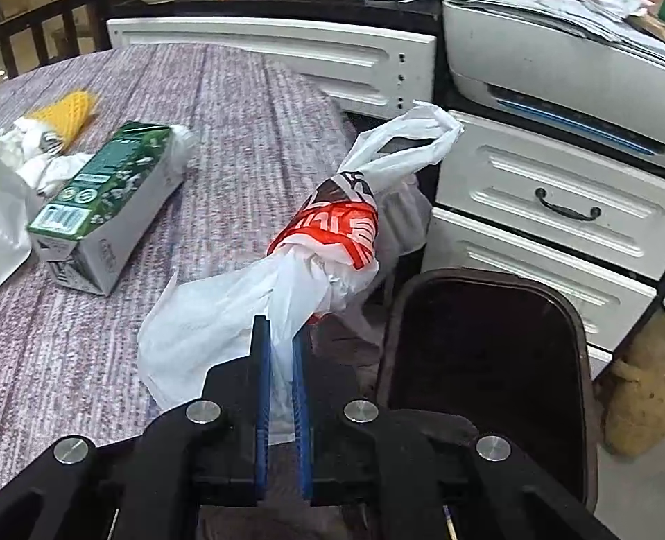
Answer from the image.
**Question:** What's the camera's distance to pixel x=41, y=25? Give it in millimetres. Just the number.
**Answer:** 1068

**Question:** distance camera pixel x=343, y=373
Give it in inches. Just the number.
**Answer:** 3.8

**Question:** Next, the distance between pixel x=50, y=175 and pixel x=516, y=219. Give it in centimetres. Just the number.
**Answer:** 63.2

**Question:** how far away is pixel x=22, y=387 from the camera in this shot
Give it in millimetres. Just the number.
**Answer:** 170

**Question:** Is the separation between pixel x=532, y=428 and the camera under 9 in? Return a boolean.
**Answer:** false

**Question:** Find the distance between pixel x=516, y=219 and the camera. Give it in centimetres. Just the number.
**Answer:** 63.8

